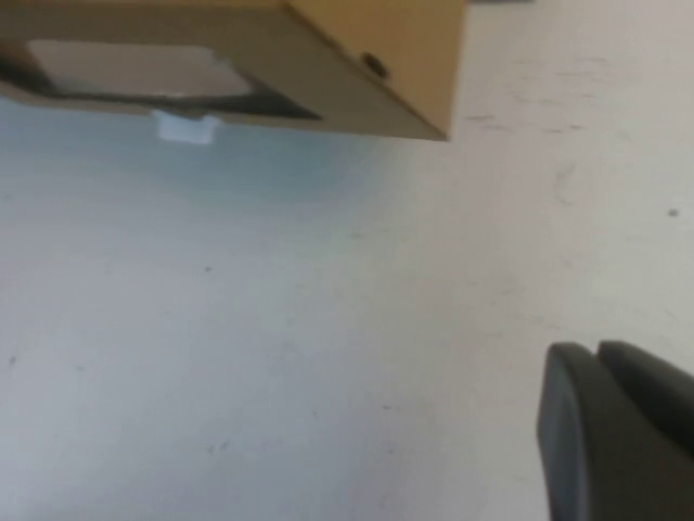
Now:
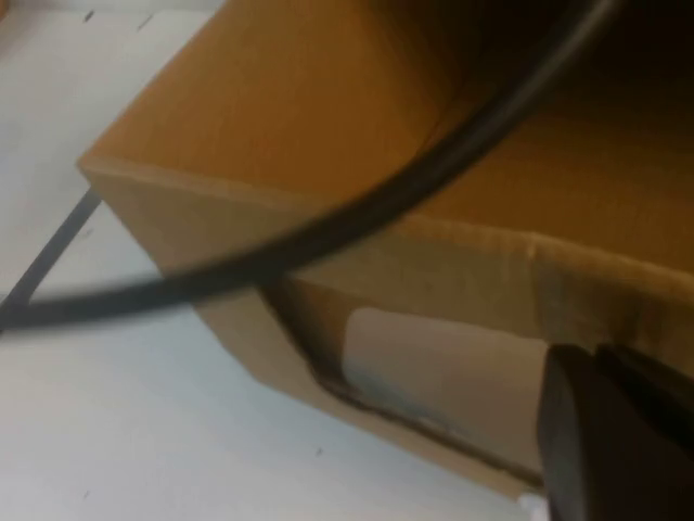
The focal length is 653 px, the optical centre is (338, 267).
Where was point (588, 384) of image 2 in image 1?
on the gripper
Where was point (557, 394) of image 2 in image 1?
on the gripper
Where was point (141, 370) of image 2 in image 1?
out of view
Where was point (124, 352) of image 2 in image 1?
out of view
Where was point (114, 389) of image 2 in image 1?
out of view
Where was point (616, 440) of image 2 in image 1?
on the gripper
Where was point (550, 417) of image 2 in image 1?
on the gripper
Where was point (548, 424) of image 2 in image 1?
on the gripper
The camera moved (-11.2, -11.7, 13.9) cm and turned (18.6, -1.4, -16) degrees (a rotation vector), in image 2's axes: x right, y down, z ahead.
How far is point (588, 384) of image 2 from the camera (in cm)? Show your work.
In image 1: it moves with the camera, so can't triangulate
Depth ~ 8.9 cm
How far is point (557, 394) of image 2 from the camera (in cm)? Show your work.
In image 1: it moves with the camera, so can't triangulate
Depth ~ 10.4 cm
